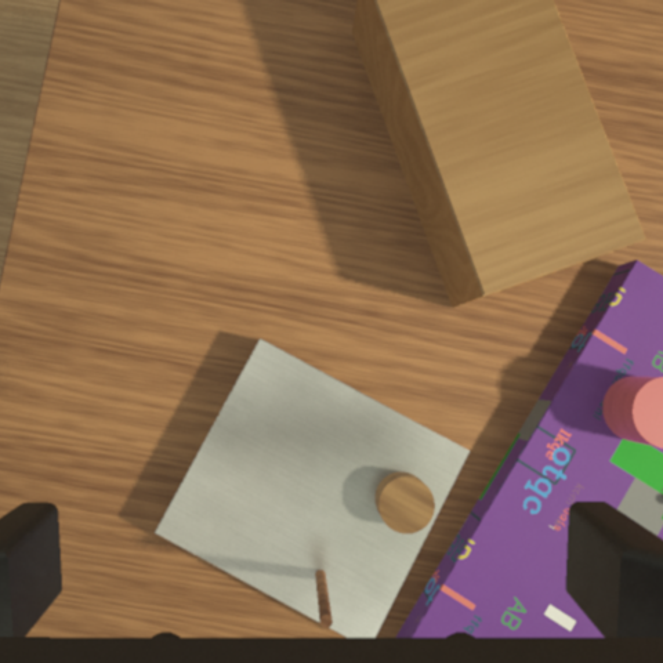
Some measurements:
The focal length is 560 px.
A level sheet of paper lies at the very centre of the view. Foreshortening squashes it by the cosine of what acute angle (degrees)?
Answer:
5
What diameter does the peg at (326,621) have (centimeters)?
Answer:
0.5
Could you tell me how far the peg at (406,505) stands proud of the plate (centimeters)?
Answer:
1.2
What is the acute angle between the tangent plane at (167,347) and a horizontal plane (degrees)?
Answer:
0
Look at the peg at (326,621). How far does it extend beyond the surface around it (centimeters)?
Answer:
4.4
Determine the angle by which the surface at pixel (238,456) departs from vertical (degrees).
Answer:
90
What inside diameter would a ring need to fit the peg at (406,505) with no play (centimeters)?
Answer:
2.3
